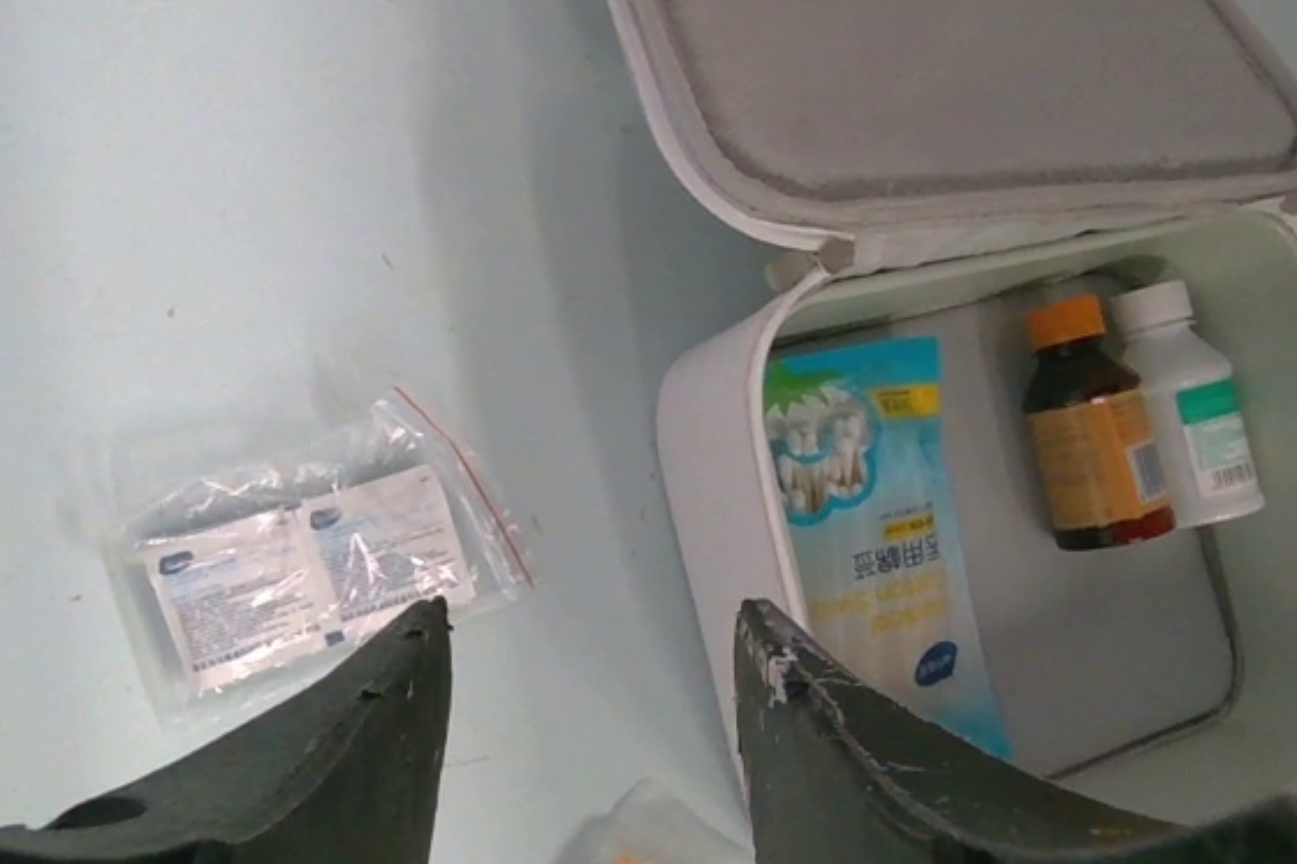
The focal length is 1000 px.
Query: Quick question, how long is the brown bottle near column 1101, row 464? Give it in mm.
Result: 98 mm
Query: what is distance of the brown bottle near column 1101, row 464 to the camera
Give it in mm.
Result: 386 mm
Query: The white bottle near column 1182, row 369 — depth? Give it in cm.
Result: 39.9 cm
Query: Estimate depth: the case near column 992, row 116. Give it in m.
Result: 0.335 m
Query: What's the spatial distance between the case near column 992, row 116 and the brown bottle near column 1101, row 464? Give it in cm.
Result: 14.1 cm
